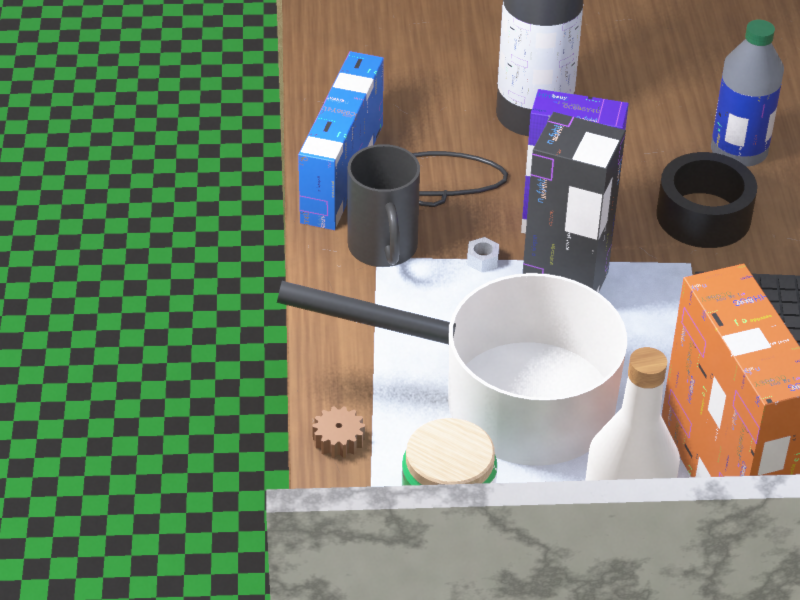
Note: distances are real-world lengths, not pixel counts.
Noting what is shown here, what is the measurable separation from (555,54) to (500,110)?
116 millimetres

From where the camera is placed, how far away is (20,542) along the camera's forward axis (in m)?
2.962

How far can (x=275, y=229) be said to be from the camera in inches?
136.46

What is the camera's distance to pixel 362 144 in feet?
7.179

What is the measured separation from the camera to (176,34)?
3.864 meters

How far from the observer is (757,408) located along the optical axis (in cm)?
171.4

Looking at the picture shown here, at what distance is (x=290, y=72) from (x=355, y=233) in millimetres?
331

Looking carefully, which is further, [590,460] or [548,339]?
[548,339]

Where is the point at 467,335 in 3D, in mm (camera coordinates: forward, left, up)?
(1970, -67, -35)

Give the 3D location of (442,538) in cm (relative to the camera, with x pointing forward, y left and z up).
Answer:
(135.7, -2.9, -16.2)

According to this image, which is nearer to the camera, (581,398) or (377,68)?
(581,398)

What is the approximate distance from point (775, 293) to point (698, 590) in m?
0.704

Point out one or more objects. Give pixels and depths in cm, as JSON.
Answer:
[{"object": "gear", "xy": [338, 432], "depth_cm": 190.8}, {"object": "pot", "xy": [514, 355], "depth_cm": 200.7}]

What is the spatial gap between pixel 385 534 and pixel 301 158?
80.1cm

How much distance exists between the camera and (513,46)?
218.9 cm

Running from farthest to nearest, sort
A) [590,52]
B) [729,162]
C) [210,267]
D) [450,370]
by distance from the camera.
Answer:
[210,267] > [590,52] > [729,162] > [450,370]

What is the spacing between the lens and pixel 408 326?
190.3 cm

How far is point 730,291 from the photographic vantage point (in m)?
1.798
